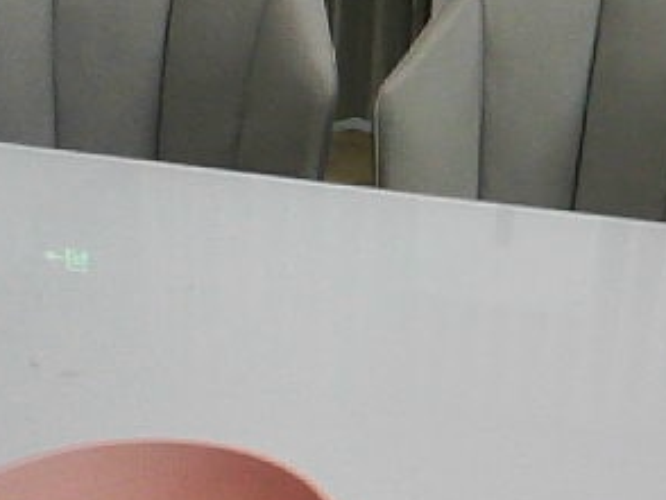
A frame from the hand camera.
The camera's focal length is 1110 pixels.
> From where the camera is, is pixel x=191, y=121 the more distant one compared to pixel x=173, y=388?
yes
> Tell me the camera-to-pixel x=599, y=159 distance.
4.3 feet
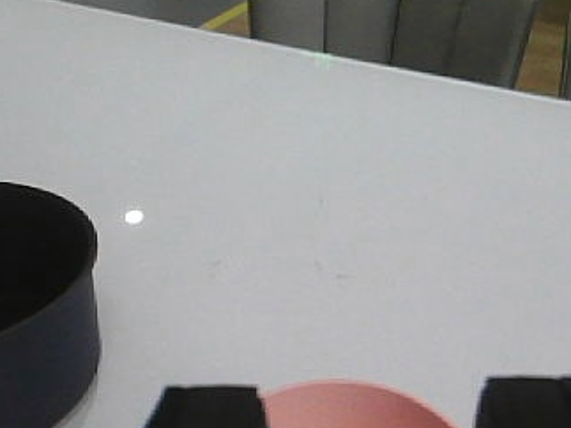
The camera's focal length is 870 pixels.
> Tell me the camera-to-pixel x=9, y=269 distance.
1.9 feet
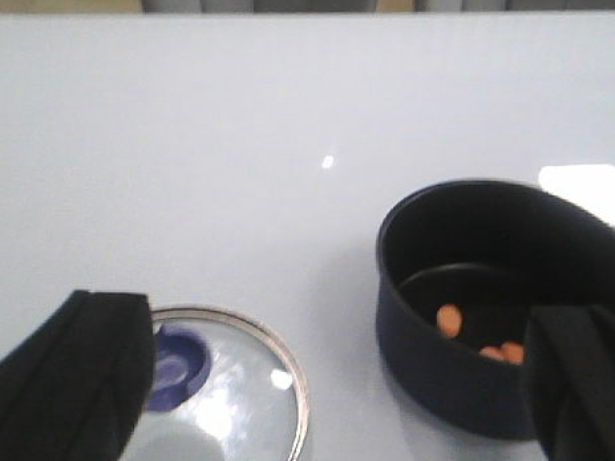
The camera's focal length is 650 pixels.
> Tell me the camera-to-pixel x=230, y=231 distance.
1.8 feet
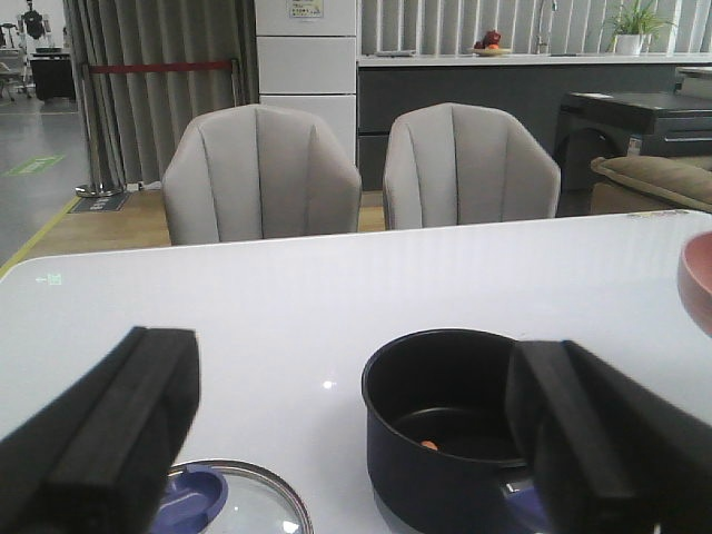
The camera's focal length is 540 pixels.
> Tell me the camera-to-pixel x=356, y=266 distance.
2.8 feet
